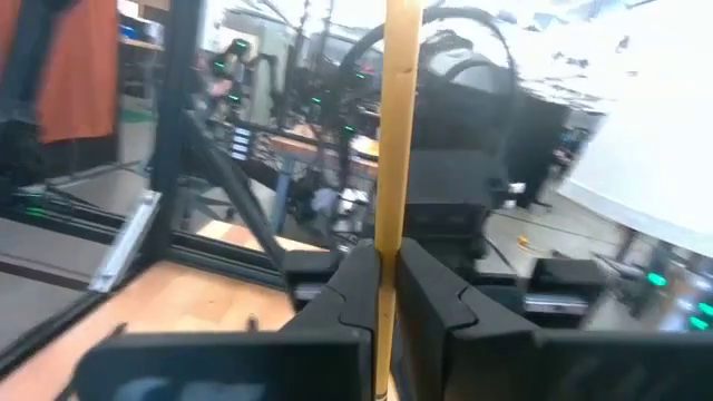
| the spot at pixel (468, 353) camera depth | 6 cm |
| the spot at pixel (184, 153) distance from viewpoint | 51 cm |
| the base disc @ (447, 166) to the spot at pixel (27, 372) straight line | not in this picture |
